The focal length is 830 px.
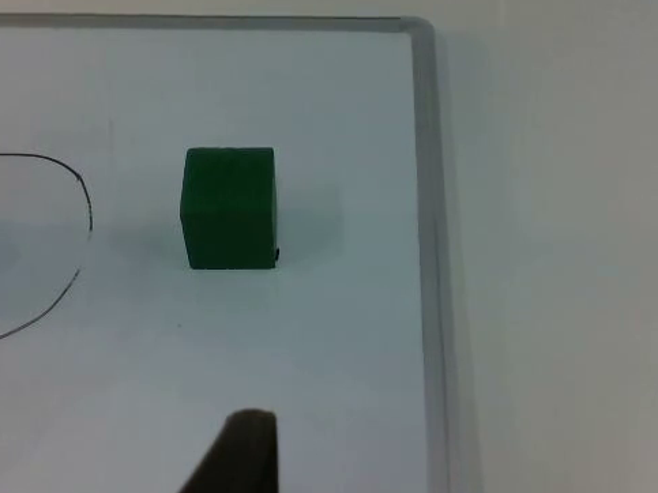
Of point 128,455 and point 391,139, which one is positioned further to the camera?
point 391,139

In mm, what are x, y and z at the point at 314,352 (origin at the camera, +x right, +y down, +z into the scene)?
(-8, 55, 434)

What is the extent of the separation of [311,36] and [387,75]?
0.07 metres

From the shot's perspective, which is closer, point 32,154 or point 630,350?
point 630,350

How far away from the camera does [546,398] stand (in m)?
0.42

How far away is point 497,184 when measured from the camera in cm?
51.0

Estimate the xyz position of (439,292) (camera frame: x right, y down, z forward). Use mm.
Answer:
(61, 25, 458)

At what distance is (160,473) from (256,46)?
321 millimetres

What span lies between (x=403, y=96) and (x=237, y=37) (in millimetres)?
133

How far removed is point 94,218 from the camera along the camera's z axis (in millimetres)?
494

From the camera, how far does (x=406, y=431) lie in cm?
40.5

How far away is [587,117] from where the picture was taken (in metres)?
0.55

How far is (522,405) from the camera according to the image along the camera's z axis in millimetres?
416

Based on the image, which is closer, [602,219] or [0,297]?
[0,297]

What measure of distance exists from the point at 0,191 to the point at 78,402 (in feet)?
0.54

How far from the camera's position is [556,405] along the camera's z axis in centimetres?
41.6

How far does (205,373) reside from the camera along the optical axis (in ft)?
1.40

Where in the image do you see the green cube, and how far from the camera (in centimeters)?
(229,206), 42.9 centimeters
